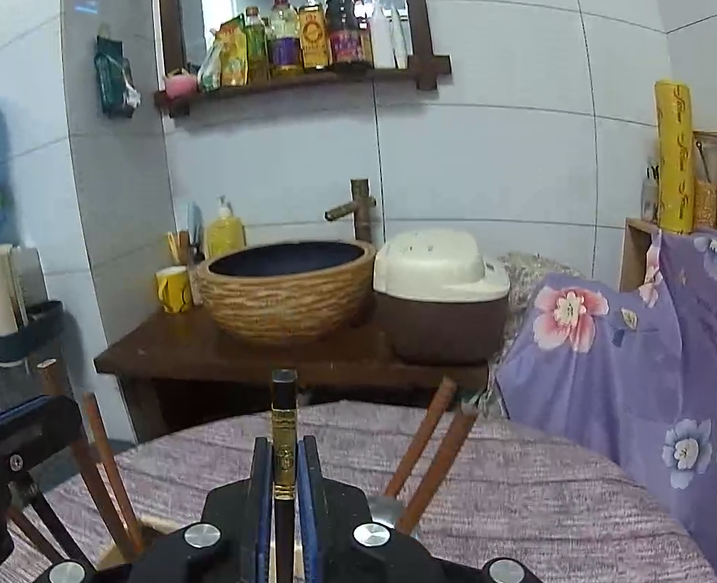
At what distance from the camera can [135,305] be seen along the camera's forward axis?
968 millimetres

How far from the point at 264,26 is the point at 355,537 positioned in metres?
1.15

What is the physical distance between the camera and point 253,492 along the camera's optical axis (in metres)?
0.09

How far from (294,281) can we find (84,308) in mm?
505

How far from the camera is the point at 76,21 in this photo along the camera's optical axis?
0.69m

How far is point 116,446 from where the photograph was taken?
0.89 metres

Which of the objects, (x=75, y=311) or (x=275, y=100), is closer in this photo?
(x=75, y=311)

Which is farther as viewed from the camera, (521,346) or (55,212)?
(55,212)

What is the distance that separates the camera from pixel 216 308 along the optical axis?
2.660ft

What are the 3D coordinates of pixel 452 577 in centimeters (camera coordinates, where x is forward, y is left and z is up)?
(6.7, -2.0, -5.1)

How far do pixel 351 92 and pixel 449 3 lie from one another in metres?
0.37

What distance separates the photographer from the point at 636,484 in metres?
0.40

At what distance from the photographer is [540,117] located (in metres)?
1.01

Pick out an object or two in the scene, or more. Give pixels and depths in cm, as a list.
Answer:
- black chopstick (283, 407): 11.5 cm
- round purple table (532, 521): 37.5 cm

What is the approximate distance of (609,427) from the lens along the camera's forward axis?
0.63 meters

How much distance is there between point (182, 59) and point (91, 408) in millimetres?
1136

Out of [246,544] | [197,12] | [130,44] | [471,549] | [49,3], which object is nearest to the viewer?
[246,544]

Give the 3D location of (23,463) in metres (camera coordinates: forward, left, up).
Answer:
(0.093, 0.097, -0.049)
